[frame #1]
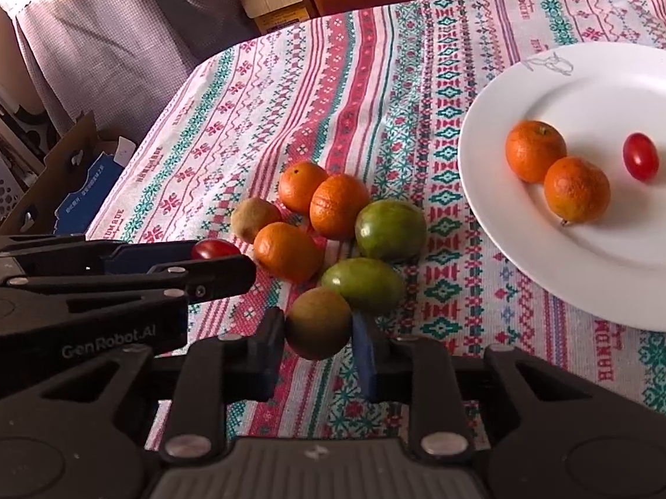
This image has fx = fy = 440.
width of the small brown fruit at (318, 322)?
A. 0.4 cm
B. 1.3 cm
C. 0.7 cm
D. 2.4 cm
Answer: D
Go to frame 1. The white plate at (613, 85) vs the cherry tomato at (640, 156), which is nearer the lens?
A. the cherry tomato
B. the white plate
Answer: A
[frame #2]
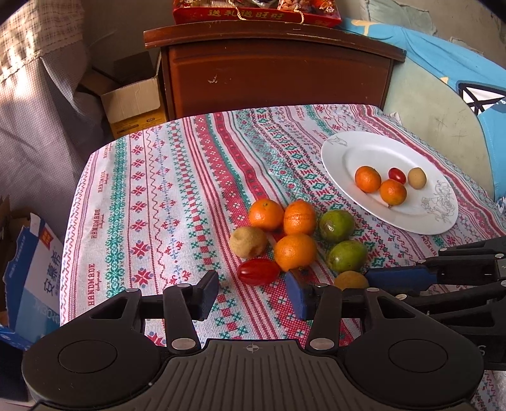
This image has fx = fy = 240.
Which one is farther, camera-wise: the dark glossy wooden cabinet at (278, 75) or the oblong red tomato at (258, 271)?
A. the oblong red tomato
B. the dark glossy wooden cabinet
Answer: B
